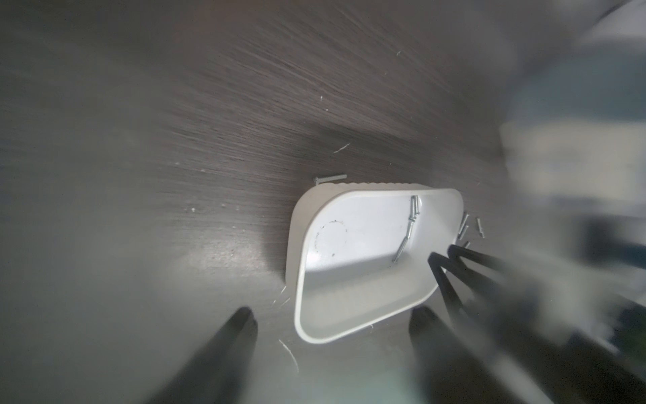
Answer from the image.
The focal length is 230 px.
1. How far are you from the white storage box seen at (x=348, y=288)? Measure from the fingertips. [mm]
233mm.
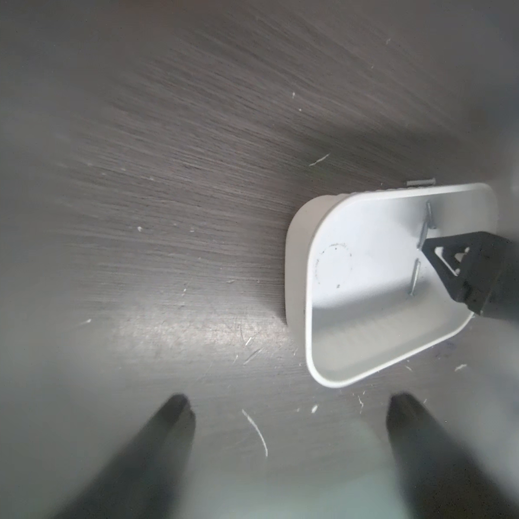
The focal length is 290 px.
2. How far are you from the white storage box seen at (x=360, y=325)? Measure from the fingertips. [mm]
243mm.
